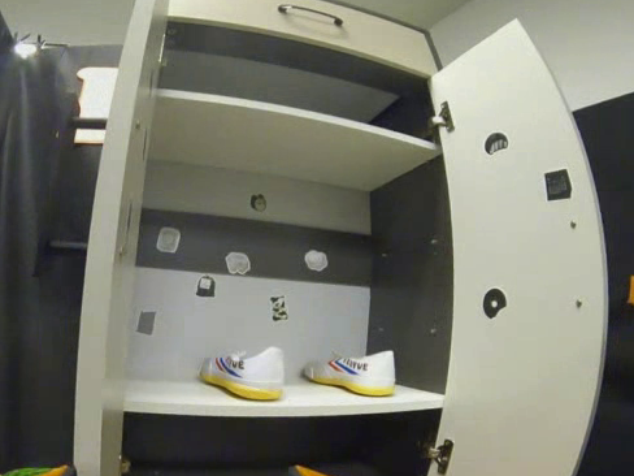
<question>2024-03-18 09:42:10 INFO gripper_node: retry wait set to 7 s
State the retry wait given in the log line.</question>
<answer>7 s</answer>
<question>Depth comparison between the shoe cabinet located at (282, 135) and point (31, 251): which is farther?</question>
<answer>Between the shoe cabinet located at (282, 135) and point (31, 251), the one lying at greater depth is point (31, 251).</answer>
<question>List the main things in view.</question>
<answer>Cabinet, shelves, pair of shoes, stickers, drawer handle</answer>
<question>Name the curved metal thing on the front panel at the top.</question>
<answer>A handle</answer>
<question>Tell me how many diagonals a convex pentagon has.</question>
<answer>A convex pentagon has five diagonals.</answer>
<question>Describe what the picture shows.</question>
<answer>An open white and grey cabinet decorated with stickers holds a pair of white sneakers with yellow soles on a shelf.</answer>
